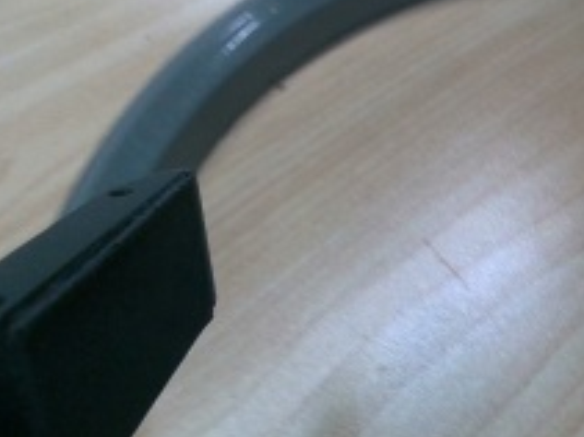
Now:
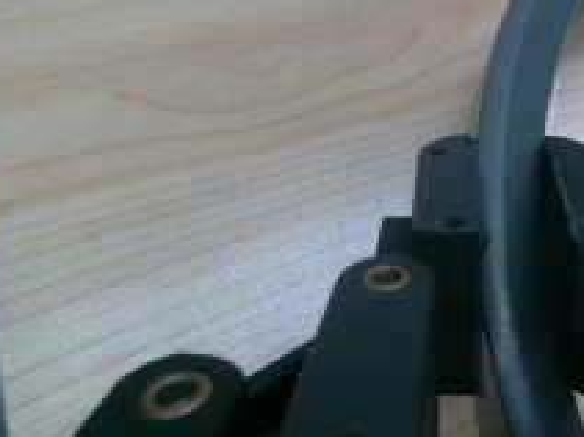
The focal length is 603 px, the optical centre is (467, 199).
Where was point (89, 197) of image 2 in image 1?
out of view
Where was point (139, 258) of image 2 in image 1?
out of view
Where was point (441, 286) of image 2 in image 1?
on the gripper
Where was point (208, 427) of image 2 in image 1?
on the gripper
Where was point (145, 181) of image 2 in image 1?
out of view
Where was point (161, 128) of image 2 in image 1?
out of view
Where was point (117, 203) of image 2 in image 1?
out of view
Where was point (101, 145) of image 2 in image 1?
out of view
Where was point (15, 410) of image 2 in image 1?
out of view
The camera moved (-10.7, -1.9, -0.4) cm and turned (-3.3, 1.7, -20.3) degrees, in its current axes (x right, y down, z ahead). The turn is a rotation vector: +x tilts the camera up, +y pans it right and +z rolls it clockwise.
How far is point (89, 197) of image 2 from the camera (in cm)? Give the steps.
Match in image 1: out of view, so can't triangulate
Depth by eye ≈ 13.3 cm
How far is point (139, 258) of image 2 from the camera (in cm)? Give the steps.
Match in image 1: out of view, so can't triangulate
Depth by eye ≈ 13.0 cm
